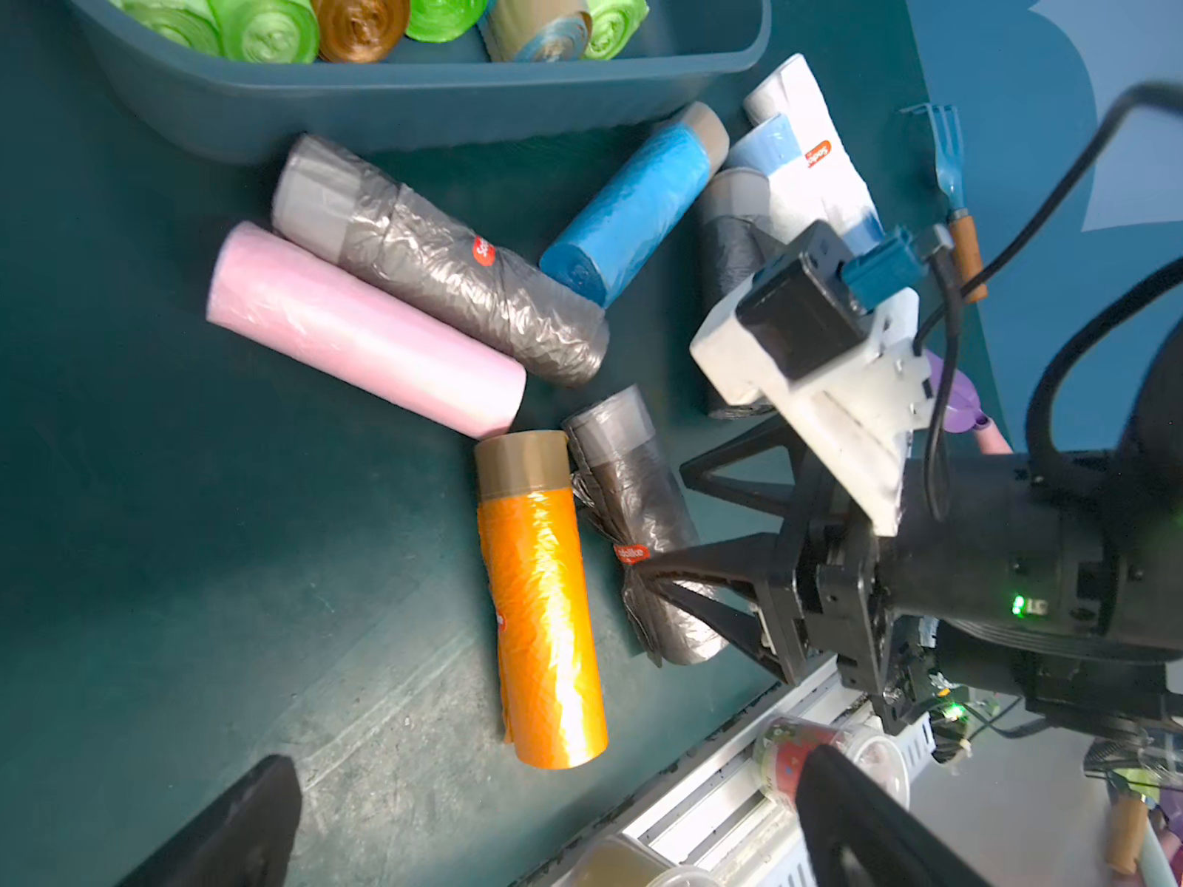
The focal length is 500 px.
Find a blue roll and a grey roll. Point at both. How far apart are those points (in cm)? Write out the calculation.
Blue roll: at (605, 245), depth ≈ 26.0 cm
Grey roll: at (349, 213), depth ≈ 19.7 cm
Offset in the image plane ≈ 11.1 cm
Depth offset = 26.0 - 19.7 = 6.3 cm
Straight-line distance = sqrt(offset in the image plane^2 + depth offset^2) = sqrt(11.1^2 + 6.3^2) = 12.8 cm
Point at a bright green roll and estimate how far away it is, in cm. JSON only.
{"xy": [265, 29], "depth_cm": 19.7}
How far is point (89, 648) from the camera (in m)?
0.18
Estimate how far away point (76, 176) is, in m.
0.19
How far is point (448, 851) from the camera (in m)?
0.24
